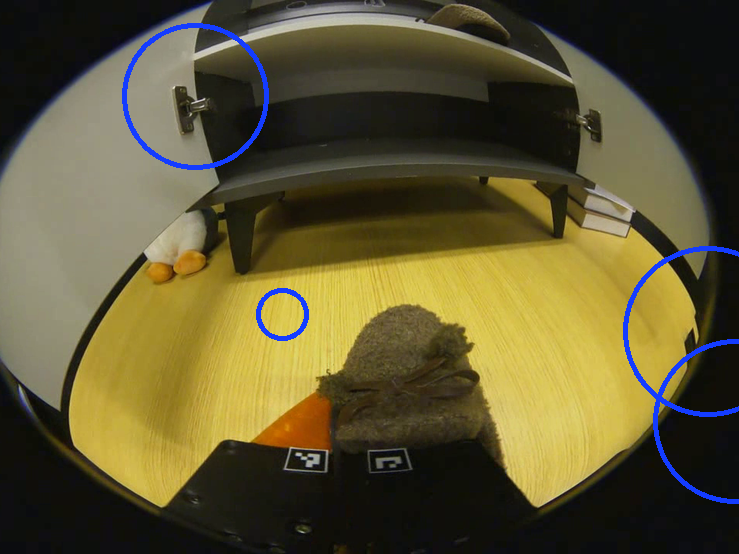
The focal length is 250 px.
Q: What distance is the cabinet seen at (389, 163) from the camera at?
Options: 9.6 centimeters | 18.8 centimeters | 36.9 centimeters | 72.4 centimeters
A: 18.8 centimeters
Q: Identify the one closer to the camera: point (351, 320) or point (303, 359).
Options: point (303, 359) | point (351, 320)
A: point (303, 359)
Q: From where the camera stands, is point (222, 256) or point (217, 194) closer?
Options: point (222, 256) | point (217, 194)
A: point (217, 194)
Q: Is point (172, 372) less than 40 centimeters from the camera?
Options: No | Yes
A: Yes
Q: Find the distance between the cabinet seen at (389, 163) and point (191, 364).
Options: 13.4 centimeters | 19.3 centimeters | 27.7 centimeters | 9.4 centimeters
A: 27.7 centimeters
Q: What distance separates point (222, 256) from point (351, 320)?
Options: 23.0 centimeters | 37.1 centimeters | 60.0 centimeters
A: 23.0 centimeters
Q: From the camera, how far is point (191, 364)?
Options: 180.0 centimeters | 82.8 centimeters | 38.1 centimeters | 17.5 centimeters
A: 17.5 centimeters
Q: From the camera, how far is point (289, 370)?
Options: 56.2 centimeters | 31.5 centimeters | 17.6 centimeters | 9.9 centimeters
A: 17.6 centimeters
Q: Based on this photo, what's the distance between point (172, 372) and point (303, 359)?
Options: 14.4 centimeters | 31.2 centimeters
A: 14.4 centimeters
